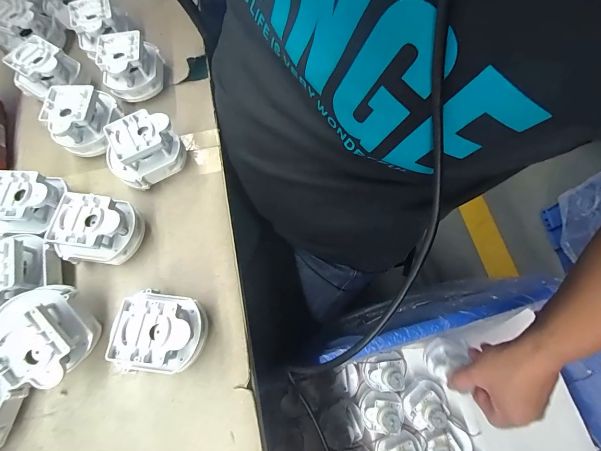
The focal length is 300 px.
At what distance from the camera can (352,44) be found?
0.16 meters

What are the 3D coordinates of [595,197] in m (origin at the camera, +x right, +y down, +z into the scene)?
(0.804, -0.076, 0.826)

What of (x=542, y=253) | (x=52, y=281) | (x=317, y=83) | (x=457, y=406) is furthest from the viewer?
(x=542, y=253)

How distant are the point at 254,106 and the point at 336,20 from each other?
0.14m

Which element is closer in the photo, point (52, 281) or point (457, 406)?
point (52, 281)

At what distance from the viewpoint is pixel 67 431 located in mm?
238

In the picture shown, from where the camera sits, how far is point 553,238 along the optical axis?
0.98 metres

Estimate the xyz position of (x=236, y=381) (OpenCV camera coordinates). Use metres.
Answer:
(-0.053, 0.128, 0.247)

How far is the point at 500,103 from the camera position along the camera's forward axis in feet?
0.45

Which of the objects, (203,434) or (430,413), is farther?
(430,413)

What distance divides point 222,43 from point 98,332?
0.29m

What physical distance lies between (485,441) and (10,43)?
34.80 inches

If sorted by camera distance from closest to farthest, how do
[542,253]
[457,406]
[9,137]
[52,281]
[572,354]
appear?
[52,281]
[572,354]
[9,137]
[457,406]
[542,253]

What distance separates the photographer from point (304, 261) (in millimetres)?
448

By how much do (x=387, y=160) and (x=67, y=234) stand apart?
0.26 meters

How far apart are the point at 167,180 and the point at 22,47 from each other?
20.8 cm

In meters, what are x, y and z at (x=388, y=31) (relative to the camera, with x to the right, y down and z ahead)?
(0.041, -0.090, 0.141)

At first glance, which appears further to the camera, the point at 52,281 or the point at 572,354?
the point at 572,354

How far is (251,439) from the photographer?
0.23 m

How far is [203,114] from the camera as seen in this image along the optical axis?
34.8cm

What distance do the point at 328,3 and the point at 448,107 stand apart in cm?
8.3

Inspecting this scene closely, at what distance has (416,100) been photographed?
15.5 centimetres

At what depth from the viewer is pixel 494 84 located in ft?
0.43
